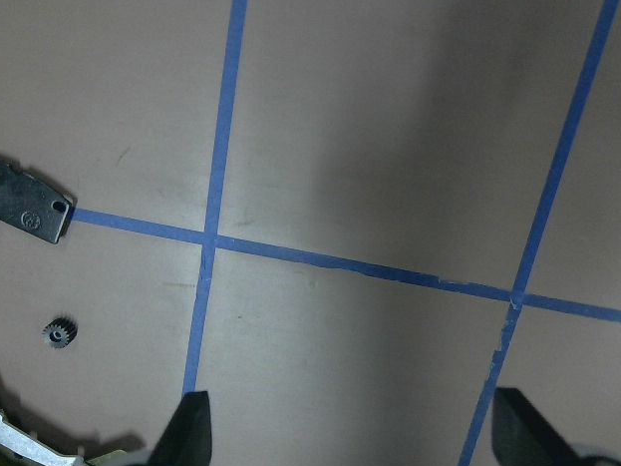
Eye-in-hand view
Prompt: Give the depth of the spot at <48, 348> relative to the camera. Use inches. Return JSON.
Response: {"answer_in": 14.9}

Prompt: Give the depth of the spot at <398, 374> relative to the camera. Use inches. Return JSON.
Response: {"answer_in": 14.8}

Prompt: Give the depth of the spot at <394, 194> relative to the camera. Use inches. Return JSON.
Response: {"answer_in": 13.3}

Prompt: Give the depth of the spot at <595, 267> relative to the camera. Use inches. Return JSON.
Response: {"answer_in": 13.8}

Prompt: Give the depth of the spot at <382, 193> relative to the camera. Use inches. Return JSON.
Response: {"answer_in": 13.4}

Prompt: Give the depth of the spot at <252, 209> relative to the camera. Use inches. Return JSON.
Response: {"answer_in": 13.6}

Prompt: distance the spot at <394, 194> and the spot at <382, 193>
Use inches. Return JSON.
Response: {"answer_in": 0.3}

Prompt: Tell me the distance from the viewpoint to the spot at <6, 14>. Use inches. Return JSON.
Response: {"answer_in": 12.3}

